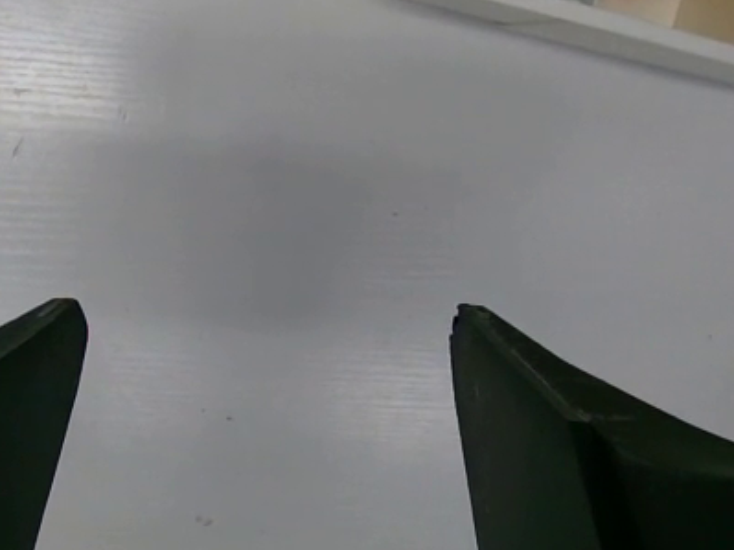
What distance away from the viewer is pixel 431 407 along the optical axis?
0.401 m

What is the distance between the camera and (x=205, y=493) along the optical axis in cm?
37.5

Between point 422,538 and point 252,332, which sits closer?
point 252,332

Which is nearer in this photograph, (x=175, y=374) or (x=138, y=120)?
(x=138, y=120)

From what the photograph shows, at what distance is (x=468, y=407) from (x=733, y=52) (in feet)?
0.753

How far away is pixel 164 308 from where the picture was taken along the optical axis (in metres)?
0.343

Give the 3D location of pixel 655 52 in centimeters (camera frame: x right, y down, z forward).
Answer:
(12.3, -9.6, 32.0)

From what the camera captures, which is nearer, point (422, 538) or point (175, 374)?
point (175, 374)

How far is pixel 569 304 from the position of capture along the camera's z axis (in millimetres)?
410

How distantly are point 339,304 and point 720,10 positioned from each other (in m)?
0.230

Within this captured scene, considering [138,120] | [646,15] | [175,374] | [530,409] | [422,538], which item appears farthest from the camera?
[422,538]

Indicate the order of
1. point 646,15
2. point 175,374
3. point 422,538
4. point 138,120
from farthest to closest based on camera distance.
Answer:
1. point 422,538
2. point 646,15
3. point 175,374
4. point 138,120

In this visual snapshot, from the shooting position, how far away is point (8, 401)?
0.357 ft

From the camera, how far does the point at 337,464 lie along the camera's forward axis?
0.393 meters

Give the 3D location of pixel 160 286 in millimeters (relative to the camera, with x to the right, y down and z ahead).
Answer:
(-99, 5, 340)

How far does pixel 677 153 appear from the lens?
0.406 metres

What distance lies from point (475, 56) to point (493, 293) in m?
0.123

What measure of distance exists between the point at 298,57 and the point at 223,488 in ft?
0.727

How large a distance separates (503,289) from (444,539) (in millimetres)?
149

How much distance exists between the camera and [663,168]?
1.332ft

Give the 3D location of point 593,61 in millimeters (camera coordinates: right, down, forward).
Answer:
(115, -109, 378)

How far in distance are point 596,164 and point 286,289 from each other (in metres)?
0.177

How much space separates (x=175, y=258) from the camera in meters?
0.339
